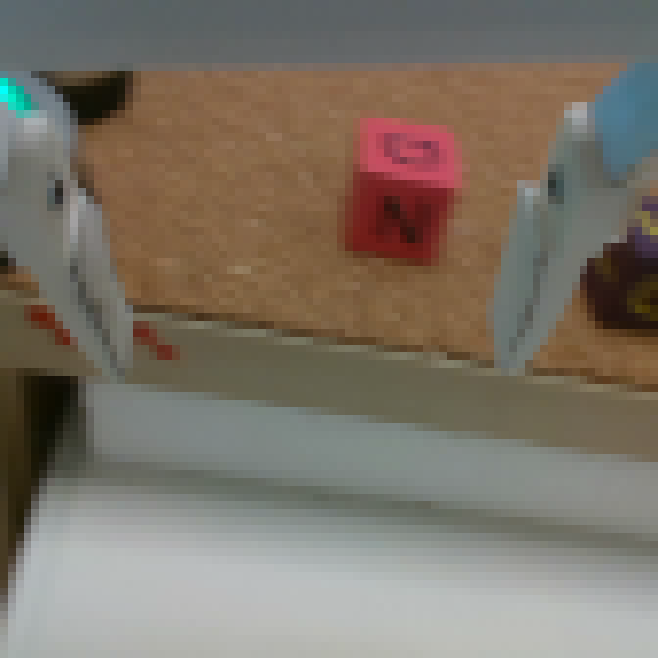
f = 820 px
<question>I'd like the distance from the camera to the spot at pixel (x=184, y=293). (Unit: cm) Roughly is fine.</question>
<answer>27 centimetres</answer>
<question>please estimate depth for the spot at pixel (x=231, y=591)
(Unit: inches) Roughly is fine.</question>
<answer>13 inches</answer>
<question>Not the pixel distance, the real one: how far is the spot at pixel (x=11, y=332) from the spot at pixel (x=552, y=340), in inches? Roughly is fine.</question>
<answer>7 inches</answer>
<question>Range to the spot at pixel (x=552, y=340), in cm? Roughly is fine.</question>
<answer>29 centimetres</answer>
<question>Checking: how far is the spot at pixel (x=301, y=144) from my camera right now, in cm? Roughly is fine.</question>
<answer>34 centimetres</answer>
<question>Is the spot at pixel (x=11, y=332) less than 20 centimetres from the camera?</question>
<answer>no</answer>
